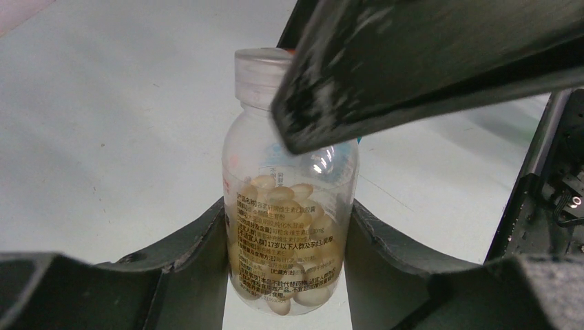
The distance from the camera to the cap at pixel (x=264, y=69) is 3.3 in.
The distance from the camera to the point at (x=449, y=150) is 15.3 in.
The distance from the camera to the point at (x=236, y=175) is 3.9 in.
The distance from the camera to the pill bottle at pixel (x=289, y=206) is 3.7 in.
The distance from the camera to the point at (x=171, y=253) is 3.1 in.
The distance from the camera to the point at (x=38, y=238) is 12.6 in.
